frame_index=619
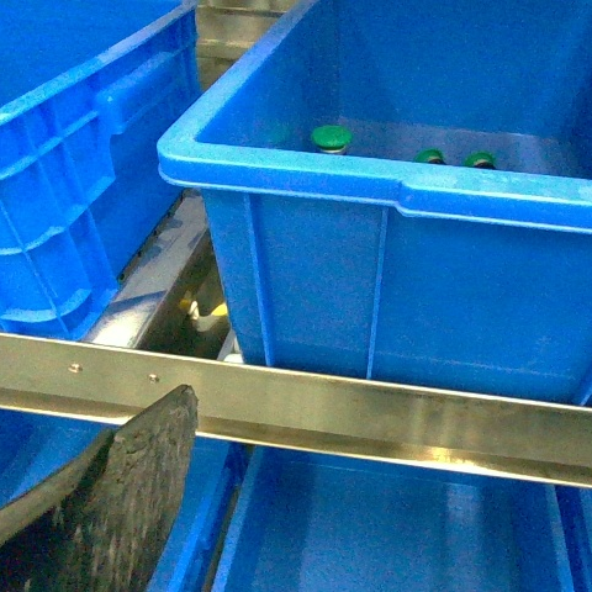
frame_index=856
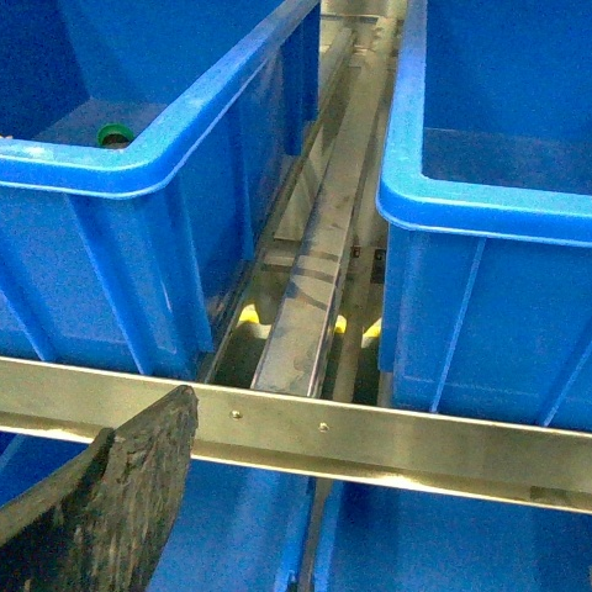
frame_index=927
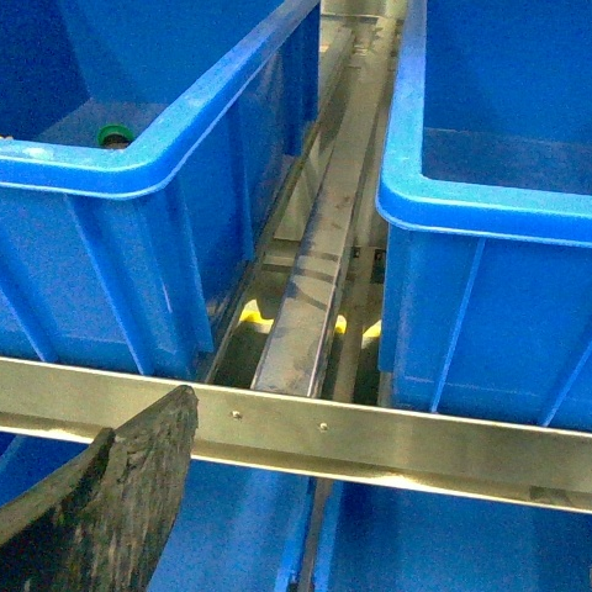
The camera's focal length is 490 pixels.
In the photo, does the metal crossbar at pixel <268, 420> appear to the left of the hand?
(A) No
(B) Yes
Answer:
(B) Yes
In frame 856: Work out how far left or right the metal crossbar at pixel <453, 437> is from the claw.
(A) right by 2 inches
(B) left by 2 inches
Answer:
(A) right by 2 inches
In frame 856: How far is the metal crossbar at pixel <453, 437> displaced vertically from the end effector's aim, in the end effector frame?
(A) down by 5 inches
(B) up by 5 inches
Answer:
(A) down by 5 inches
